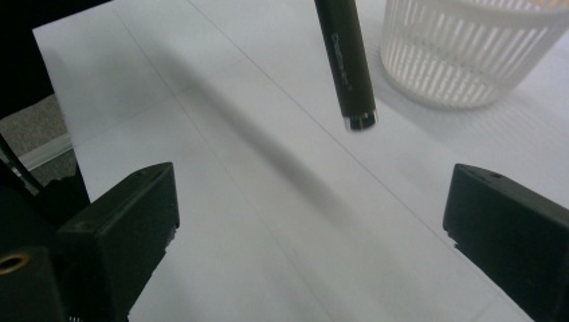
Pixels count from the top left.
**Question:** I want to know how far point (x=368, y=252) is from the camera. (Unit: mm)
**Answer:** about 201 mm

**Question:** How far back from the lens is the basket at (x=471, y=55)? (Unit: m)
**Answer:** about 0.212 m

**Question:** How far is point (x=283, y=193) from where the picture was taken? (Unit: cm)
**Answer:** about 23.2 cm

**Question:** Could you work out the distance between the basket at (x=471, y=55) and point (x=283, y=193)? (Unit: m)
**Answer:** about 0.173 m

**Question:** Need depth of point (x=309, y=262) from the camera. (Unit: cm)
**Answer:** about 20.1 cm

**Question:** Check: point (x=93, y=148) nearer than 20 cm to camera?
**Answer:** nope

